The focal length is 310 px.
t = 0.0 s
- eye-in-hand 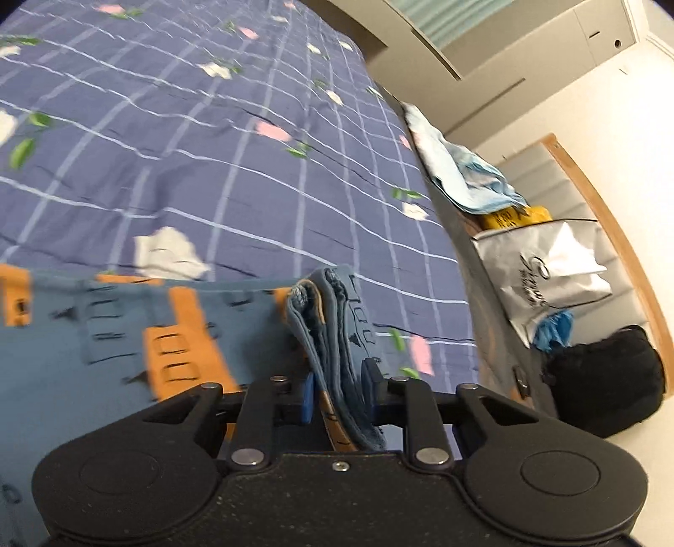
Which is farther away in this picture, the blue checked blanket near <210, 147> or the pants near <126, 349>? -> the blue checked blanket
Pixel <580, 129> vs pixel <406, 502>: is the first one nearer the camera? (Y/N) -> N
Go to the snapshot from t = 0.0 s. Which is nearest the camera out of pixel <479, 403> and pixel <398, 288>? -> pixel <479, 403>
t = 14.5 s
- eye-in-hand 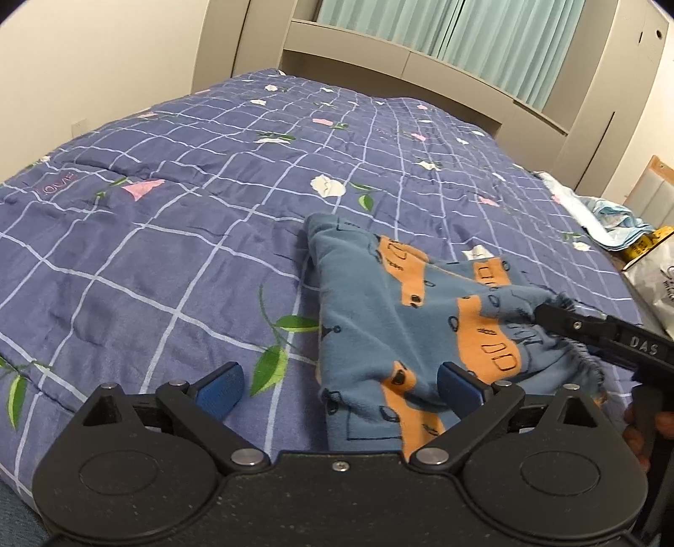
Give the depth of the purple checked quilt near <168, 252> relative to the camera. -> 8 inches
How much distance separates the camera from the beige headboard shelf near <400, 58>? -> 56 inches
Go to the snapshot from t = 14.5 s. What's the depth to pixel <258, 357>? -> 7 inches
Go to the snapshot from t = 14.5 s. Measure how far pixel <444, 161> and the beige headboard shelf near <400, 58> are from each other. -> 52 inches
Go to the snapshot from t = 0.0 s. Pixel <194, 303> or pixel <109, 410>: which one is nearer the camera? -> pixel <109, 410>
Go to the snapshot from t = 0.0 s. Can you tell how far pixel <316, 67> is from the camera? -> 21 inches
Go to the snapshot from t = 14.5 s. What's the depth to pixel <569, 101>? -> 58 inches
